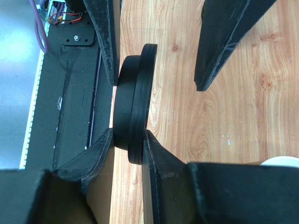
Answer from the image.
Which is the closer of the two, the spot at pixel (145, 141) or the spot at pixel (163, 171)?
The spot at pixel (163, 171)

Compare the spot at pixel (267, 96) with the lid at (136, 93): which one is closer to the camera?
The lid at (136, 93)

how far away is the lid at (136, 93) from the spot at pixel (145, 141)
28 millimetres

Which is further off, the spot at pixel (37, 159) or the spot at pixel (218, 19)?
The spot at pixel (37, 159)

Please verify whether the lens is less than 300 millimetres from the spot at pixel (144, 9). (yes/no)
No

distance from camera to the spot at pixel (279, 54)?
386 millimetres

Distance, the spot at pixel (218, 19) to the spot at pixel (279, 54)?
352 millimetres

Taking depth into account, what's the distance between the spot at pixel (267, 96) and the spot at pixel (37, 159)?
431 millimetres

